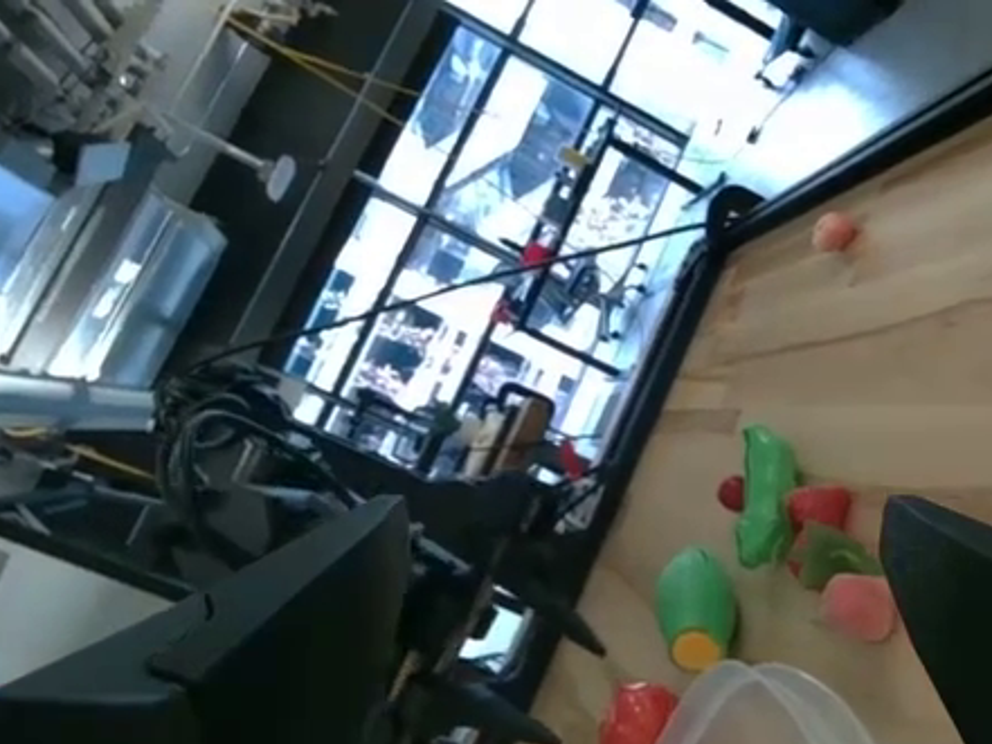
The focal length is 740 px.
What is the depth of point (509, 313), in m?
4.163
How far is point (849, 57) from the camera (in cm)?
337.8
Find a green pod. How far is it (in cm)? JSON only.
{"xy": [693, 585], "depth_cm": 43.4}
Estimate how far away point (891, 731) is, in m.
0.294
